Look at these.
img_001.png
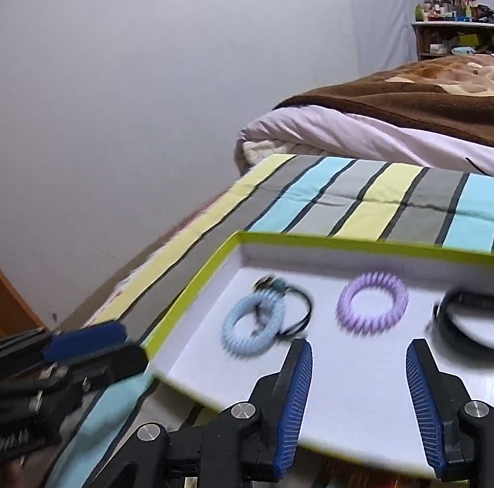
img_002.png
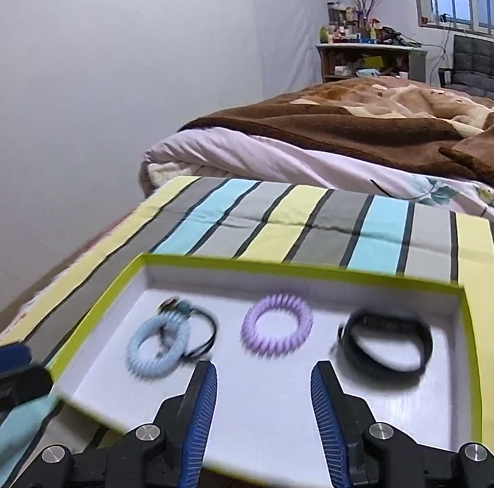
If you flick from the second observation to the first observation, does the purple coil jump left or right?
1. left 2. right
2.
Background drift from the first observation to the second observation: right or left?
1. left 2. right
1.
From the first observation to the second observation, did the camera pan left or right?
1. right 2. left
1.
